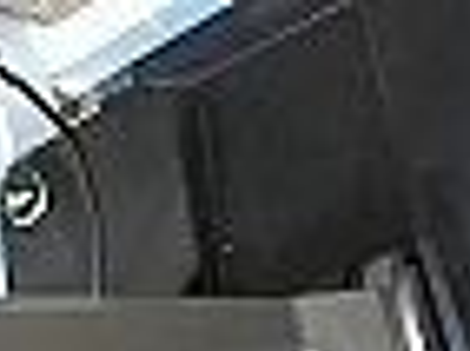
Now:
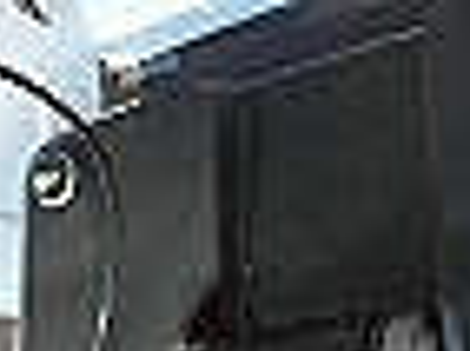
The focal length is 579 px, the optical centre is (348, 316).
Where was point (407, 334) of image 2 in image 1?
[387, 268]
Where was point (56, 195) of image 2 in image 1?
[28, 212]
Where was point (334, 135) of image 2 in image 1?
[291, 109]
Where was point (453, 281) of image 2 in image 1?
[427, 221]
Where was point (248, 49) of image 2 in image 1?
[197, 50]
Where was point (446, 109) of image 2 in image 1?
[395, 59]
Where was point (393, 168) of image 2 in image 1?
[354, 129]
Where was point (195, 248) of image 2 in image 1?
[172, 237]
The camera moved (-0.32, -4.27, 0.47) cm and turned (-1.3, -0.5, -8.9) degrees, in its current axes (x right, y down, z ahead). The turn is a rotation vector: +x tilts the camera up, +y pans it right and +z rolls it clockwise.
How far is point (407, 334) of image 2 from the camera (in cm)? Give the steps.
In image 1: (387, 268)
Lens distortion: small
Without the rotation = (387, 268) rotated by (1.3, 0.5, 8.9) degrees = (400, 262)
Shift in y = 262 - 334 = -72 px
Pixels from centre = 262 - 316 = -54 px
Depth = (focal length × move down - pixels from centre × move ahead) / shift = (579 × (-4.27) - (-54) × 0.47) / (-72) = (-2472.33 - (-25.38)) / (-72) = -2446.95 / (-72) = 34.0 cm
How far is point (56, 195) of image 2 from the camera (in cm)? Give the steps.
In image 1: (28, 212)
Lens distortion: small
Without the rotation = (28, 212) rotated by (1.3, 0.5, 8.9) degrees = (54, 151)
Shift in y = 151 - 195 = -44 px
Pixels from centre = 151 - 316 = -165 px
Depth = (focal length × move down - pixels from centre × move ahead) / shift = (579 × (-4.27) - (-165) × 0.47) / (-44) = (-2472.33 - (-77.55)) / (-44) = -2394.78 / (-44) = 54.4 cm
